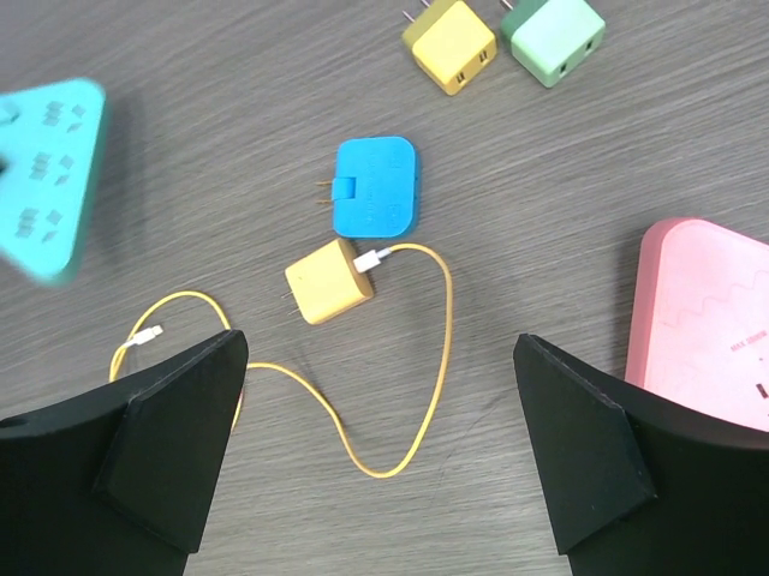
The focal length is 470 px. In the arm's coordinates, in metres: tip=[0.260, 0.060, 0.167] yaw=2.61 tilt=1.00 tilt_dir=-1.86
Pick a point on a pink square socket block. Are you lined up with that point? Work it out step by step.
Pink square socket block: pixel (698, 353)
Where the gripper would land, going straight down: (467, 337)
Gap right in the image ≈ 0.116 m
Gap up in the image ≈ -0.005 m
Image right, in the arm's axes = (cos(yaw), sin(yaw)) = (cos(2.61), sin(2.61)) = (-0.862, 0.507)
Image up, in the arm's axes = (-sin(yaw), cos(yaw)) = (-0.507, -0.862)
Move = gap right × image right + gap up × image up = 0.116 × (-0.862, 0.507) + (-0.005) × (-0.507, -0.862) = (-0.097, 0.063) m
Target = tip + move = (0.260, 0.060) + (-0.097, 0.063) = (0.163, 0.123) m
Length of the move = √((-0.097)² + 0.063²) = 0.116 m
Lined up (within 0.02 m)? 0.116 ≥ 0.02, so no
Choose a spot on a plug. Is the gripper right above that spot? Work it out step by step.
Plug: pixel (550, 35)
Where the gripper would land, going straight down: (467, 337)
Gap right in the image ≈ 0.053 m
Gap up in the image ≈ 0.168 m
Image right, in the arm's axes = (cos(yaw), sin(yaw)) = (cos(2.61), sin(2.61)) = (-0.862, 0.507)
Image up, in the arm's axes = (-sin(yaw), cos(yaw)) = (-0.507, -0.862)
Move = gap right × image right + gap up × image up = 0.053 × (-0.862, 0.507) + 0.168 × (-0.507, -0.862) = (-0.131, -0.118) m
Target = tip + move = (0.260, 0.060) + (-0.131, -0.118) = (0.129, -0.058) m
Length of the move = √((-0.131)² + (-0.118)²) = 0.176 m
Lined up (within 0.02 m)? 0.176 ≥ 0.02, so no
